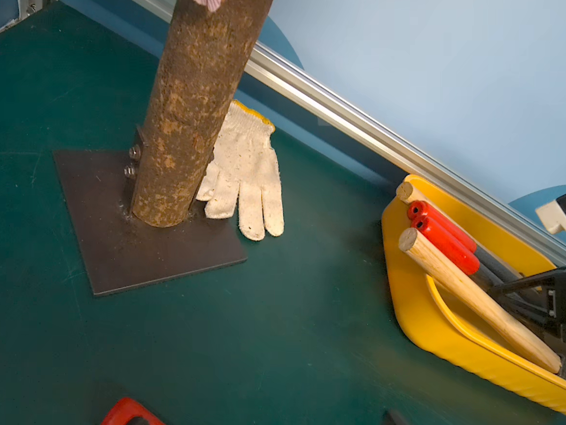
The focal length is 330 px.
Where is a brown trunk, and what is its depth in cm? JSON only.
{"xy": [210, 40], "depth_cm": 18.5}
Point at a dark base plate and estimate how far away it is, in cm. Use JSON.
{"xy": [135, 255], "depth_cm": 26.9}
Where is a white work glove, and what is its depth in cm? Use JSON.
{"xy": [242, 172], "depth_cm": 38.7}
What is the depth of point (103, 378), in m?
0.213
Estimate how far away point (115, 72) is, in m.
0.393
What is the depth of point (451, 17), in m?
0.399
